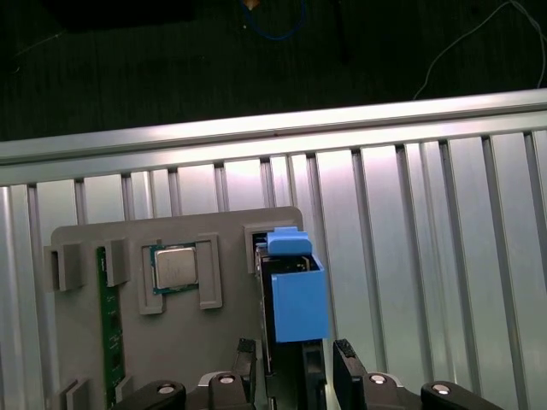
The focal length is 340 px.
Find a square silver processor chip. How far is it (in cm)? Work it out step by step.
Location: (175, 262)
Edges: (155, 269), (196, 266)
Span in pixels = √((196 - 155)² + (269 - 266)²) = 41 px
Physical span ≈ 3.1 cm
Depth = focal length × physical span / span in pixels = 340 × 3.1 / 41 = 25.7 cm
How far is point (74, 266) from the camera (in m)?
0.261
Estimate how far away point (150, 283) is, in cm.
26.5
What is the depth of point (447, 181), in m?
0.299
